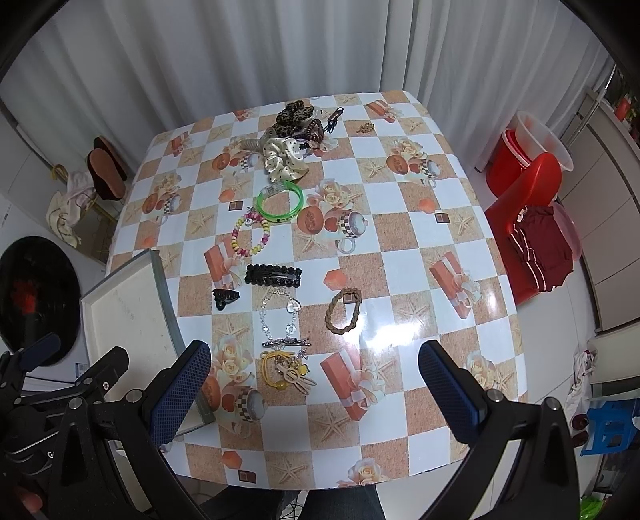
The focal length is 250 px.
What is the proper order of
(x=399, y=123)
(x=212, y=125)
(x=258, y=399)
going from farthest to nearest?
(x=212, y=125) > (x=399, y=123) > (x=258, y=399)

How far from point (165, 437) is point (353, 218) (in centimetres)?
36.4

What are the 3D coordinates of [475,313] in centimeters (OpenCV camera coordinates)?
(24.0, 6.0, 30.5)

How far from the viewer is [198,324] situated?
333mm

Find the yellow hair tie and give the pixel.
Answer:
(282, 370)

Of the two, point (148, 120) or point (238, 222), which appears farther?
point (148, 120)

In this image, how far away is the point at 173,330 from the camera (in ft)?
1.047

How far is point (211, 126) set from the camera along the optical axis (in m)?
0.508

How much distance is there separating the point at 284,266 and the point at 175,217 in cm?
24.7

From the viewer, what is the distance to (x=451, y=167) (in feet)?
1.296

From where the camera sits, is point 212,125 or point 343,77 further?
point 343,77

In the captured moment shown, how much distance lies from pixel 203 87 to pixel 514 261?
119.4 cm

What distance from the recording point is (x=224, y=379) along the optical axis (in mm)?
303

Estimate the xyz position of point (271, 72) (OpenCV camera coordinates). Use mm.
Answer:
(-130, -614, 559)

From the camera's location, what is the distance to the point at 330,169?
0.417 m

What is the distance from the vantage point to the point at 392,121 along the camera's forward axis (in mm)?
460

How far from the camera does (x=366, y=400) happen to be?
0.927ft

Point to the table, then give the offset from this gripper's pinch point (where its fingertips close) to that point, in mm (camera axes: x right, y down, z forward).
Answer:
(404,256), offset (134, -61, 219)

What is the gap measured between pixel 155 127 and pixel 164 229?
24.11 inches
